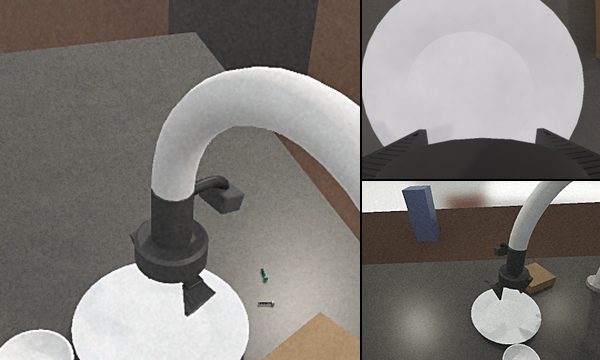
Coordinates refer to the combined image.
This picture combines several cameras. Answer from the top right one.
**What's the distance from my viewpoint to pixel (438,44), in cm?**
About 18.6 cm.

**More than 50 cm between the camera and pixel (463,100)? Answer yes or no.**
No

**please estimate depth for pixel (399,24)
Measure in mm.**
171 mm.

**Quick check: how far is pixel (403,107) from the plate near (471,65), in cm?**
Around 8.7 cm.

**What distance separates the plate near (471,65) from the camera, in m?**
The camera is 0.191 m from the plate near (471,65).

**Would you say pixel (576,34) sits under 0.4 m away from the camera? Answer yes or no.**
Yes

